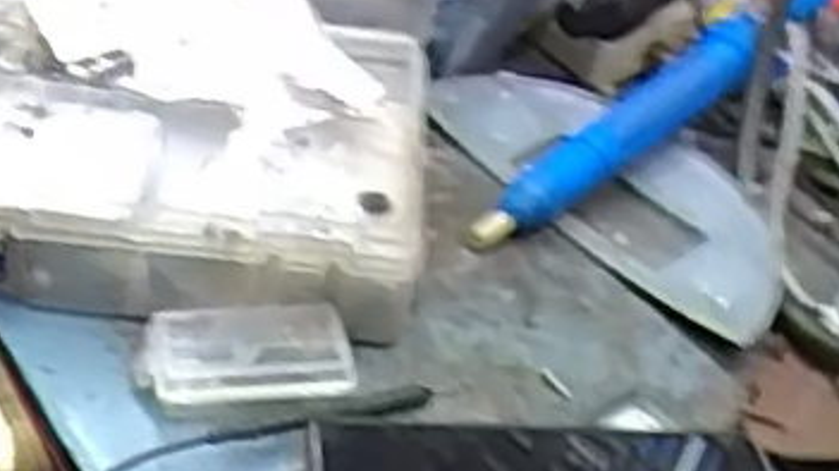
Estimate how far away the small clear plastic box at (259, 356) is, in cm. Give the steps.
Opposite edges: (134, 364), (352, 347)
Physical size ≈ 8.9 cm
Apparent size = sqrt((352 - 134)^2 + (364 - 347)^2) = 219 px
Focal length ≈ 1380 px
Depth = focal length * physical size / apparent size = 1380 * 8.9 / 219 = 56.1 cm
